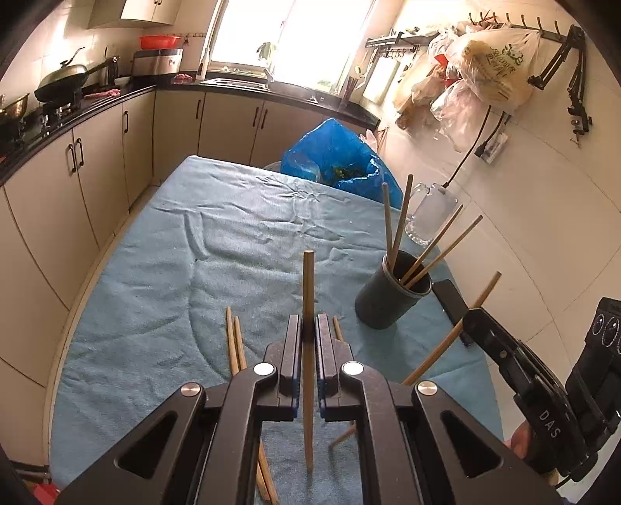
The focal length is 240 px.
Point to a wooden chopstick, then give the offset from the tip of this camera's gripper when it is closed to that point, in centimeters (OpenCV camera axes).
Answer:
(309, 288), offset (0.1, -2.1, -1.0)

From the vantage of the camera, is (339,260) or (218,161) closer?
(339,260)

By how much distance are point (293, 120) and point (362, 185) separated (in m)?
0.888

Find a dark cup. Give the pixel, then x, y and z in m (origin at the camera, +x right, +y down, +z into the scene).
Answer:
(392,299), at (0.112, 0.053, 0.300)

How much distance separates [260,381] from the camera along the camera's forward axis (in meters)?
0.073

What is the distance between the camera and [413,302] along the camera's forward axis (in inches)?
11.67

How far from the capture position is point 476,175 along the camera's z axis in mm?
585

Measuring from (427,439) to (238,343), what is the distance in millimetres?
252

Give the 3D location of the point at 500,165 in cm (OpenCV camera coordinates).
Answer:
(56.4, -27.6, 48.8)

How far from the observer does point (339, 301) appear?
0.364m

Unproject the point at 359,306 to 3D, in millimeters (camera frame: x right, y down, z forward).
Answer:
(78, 70, 352)

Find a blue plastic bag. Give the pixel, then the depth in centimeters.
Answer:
[338,159], 83.3 centimeters

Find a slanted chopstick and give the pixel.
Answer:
[435,354]

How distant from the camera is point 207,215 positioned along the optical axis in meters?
0.395

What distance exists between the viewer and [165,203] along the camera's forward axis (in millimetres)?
377

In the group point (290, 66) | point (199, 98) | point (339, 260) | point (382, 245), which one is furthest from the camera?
point (290, 66)

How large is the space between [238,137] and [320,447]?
60.50 inches

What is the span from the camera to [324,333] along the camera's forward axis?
103 mm

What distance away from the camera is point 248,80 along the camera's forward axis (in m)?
1.405

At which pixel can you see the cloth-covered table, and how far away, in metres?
(175,253), 0.318 metres

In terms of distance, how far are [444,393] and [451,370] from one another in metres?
0.370

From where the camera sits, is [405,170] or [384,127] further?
[384,127]
